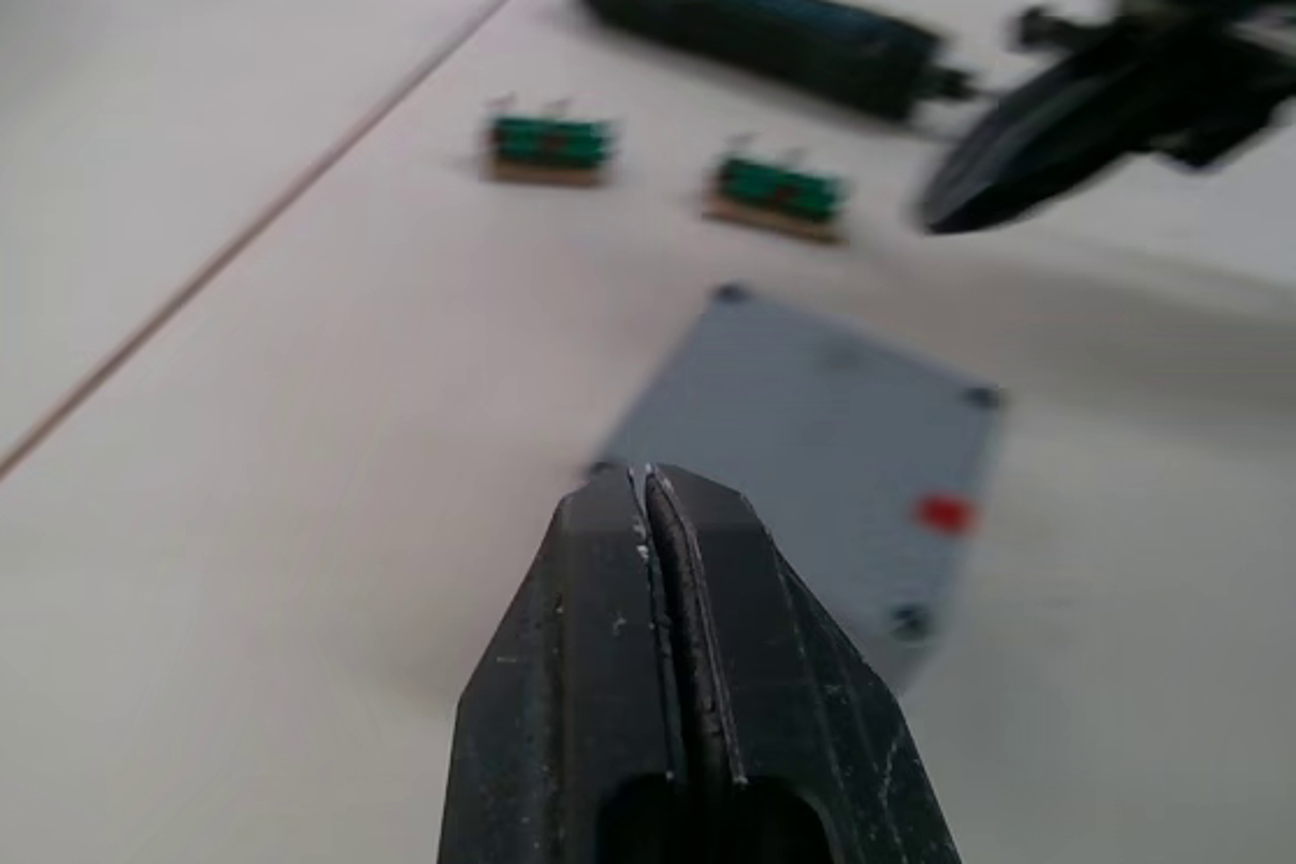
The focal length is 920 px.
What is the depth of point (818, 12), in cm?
38.2
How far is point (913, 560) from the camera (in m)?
0.169
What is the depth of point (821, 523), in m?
0.173
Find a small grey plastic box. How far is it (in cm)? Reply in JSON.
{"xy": [855, 442], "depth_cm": 18.9}
